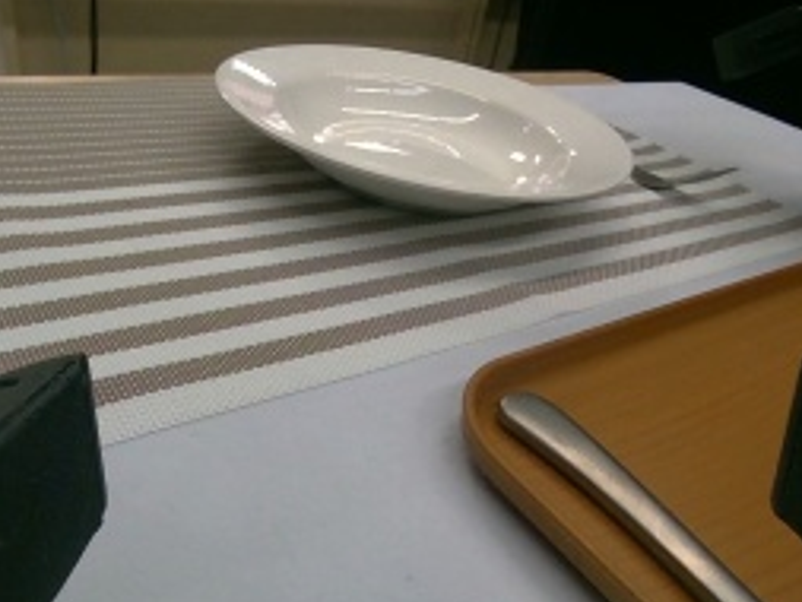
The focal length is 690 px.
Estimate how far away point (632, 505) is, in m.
0.18
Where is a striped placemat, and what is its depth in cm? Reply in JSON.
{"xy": [156, 245], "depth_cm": 26.4}
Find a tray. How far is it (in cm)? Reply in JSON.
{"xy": [673, 378], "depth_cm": 24.7}
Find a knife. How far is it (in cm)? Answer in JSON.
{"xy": [534, 419], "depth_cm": 20.3}
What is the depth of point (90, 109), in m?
0.37
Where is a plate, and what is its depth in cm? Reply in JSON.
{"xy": [442, 137], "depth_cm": 40.2}
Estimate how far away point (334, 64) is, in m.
0.41
